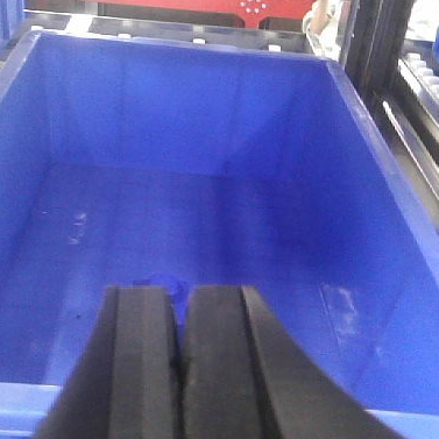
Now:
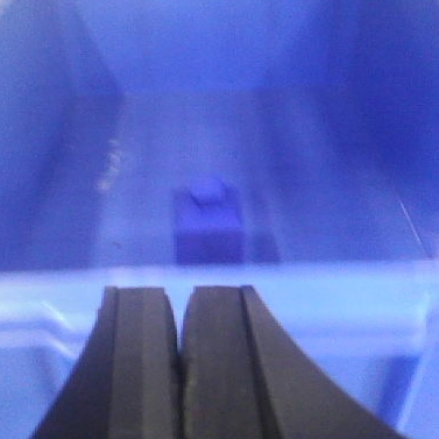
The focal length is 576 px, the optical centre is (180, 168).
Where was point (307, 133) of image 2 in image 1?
[254, 224]
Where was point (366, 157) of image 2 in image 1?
[300, 254]
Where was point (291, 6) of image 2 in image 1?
[251, 111]
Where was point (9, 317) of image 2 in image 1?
[6, 413]
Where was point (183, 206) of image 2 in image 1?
hidden
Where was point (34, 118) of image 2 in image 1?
[15, 190]
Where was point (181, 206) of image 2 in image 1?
hidden
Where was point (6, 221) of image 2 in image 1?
out of view
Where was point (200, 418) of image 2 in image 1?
on the gripper
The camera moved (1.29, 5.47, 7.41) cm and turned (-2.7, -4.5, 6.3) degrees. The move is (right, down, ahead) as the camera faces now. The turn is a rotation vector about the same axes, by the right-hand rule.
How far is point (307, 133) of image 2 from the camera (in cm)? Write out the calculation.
Match in image 1: (254, 224)
Lens distortion: small
With the camera's turn undone = (254, 224) rotated by (2.7, 4.5, -6.3) degrees = (304, 186)
Disparity in y = 186 - 133 = 53 px
Pixels from centre = 186 - 168 = 18 px
Depth = (focal length × move down - pixels from centre × move ahead) / disparity = (576 × 5.47 - 18 × 7.41) / 53 = (3150.72 - 133.38) / 53 = 3017.34 / 53 = 56.9 cm
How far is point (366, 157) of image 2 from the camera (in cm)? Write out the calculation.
Match in image 1: (300, 254)
Lens distortion: small
With the camera's turn undone = (300, 254) rotated by (2.7, 4.5, -6.3) degrees = (355, 212)
Disparity in y = 212 - 157 = 55 px
Pixels from centre = 212 - 168 = 44 px
Depth = (focal length × move down - pixels from centre × move ahead) / disparity = (576 × 5.47 - 44 × 7.41) / 55 = (3150.72 - 326.04) / 55 = 2824.68 / 55 = 51.4 cm
